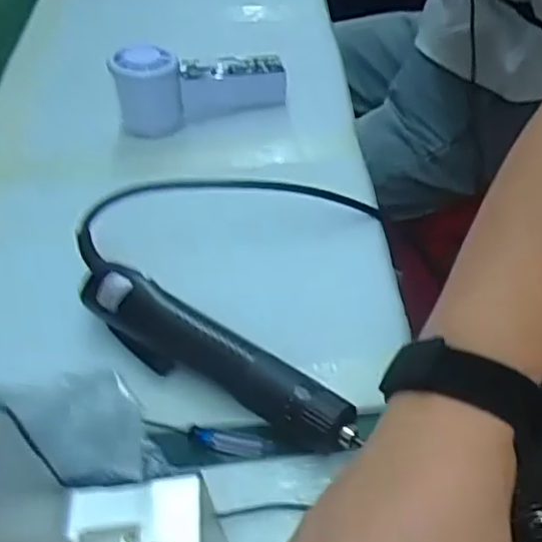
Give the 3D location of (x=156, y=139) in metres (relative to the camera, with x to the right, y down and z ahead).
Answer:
(-0.098, -0.113, 0.630)

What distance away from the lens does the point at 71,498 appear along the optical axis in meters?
0.279

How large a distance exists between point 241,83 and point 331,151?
10.9 centimetres

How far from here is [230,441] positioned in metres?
0.382

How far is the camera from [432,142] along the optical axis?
841 mm

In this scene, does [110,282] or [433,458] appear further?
[110,282]

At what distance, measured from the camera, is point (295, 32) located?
0.814 metres

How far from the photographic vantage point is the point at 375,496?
0.766 feet

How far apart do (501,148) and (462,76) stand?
10.3 centimetres

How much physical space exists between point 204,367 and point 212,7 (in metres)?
0.782

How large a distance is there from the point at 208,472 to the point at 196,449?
2.4cm

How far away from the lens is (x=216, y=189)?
1.670 ft

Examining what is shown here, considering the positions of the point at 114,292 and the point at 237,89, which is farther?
the point at 237,89

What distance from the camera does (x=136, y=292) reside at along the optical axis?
1.396 feet

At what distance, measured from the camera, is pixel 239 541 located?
32.8cm

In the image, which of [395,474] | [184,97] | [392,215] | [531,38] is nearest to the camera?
[395,474]

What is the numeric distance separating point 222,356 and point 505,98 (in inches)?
22.63

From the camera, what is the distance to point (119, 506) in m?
0.279

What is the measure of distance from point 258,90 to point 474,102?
0.306m

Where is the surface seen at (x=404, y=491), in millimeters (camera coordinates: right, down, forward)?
(50, 83, 233)

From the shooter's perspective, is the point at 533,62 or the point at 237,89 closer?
the point at 237,89

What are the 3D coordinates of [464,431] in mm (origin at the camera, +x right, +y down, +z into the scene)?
(75, 62, 240)

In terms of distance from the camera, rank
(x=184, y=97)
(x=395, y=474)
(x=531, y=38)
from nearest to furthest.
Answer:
(x=395, y=474)
(x=184, y=97)
(x=531, y=38)
